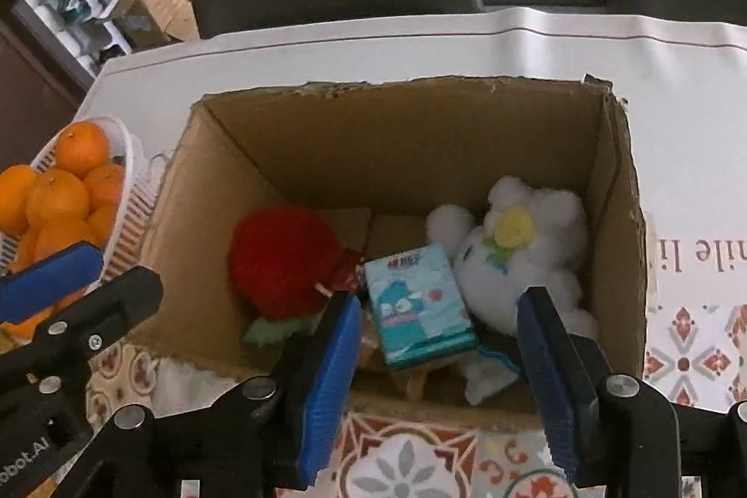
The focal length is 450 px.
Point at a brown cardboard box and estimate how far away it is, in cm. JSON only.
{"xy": [395, 150], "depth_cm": 26.4}
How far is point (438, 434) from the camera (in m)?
0.271
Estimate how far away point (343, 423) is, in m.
0.284
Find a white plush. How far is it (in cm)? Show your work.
Position in the image: (530, 240)
Edge pixels: (453, 267), (583, 254)
Apparent size = sqrt((583 - 453)^2 + (267 - 254)^2) = 131 px
True size ≈ 7.8 cm
Depth = focal length * true size / apparent size = 450 * 7.8 / 131 = 26.8 cm
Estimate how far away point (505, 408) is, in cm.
25.8
